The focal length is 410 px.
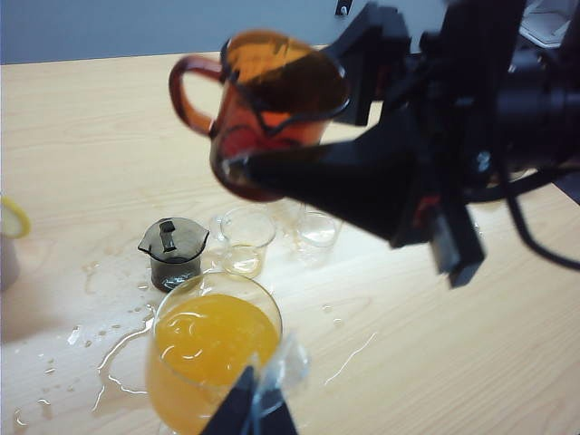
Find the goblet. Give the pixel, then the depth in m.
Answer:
(213, 348), 0.221 m

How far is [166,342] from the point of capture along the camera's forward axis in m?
0.218

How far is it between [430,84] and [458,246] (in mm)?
75

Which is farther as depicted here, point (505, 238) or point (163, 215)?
point (505, 238)

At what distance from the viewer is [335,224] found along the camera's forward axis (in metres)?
0.552

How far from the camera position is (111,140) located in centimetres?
57.4

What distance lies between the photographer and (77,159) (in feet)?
1.768

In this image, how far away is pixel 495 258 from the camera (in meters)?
0.571

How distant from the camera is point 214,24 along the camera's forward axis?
1.908 metres

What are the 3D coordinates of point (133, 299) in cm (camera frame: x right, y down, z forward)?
(-16.8, 8.3, 42.3)

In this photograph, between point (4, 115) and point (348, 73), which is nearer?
point (348, 73)

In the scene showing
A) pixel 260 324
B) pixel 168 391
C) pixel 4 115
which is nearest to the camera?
pixel 168 391

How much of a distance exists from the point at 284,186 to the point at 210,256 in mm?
317

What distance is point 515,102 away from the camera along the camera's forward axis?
17.5 cm

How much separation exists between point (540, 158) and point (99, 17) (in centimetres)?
187.1

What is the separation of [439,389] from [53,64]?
28.61 inches

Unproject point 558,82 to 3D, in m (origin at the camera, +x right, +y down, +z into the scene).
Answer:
(0.112, -0.059, 0.178)

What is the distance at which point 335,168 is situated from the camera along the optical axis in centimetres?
17.1
